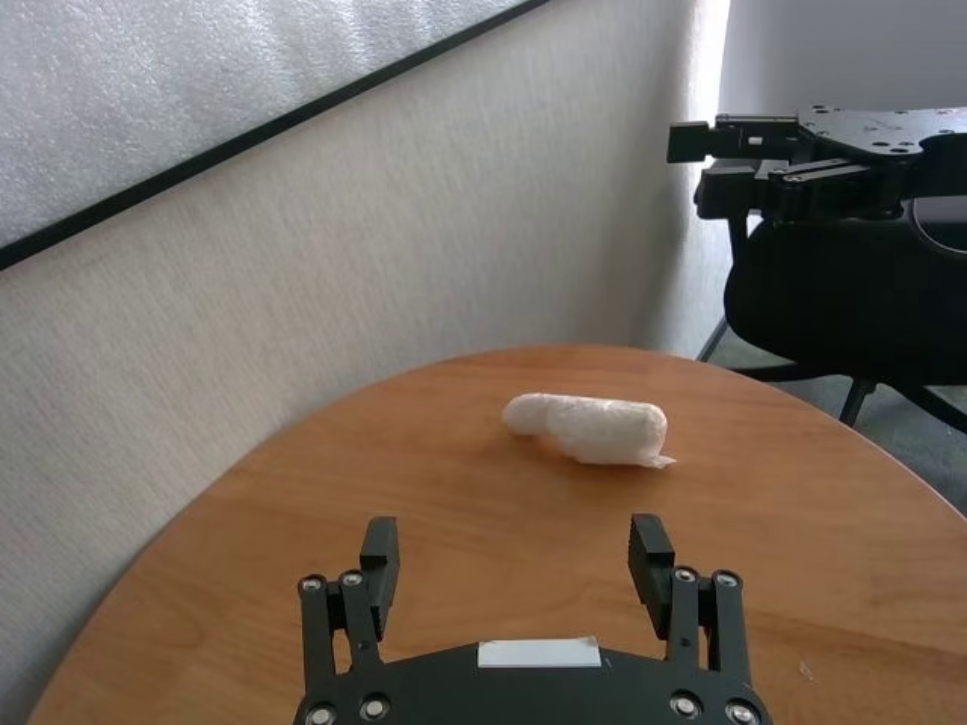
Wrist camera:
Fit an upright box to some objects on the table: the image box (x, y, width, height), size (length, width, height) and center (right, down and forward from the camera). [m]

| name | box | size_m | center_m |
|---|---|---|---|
| white plastic bag roll | [503, 393, 171, 75] | [0.124, 0.036, 0.044] | [0.071, 0.053, 0.436] |

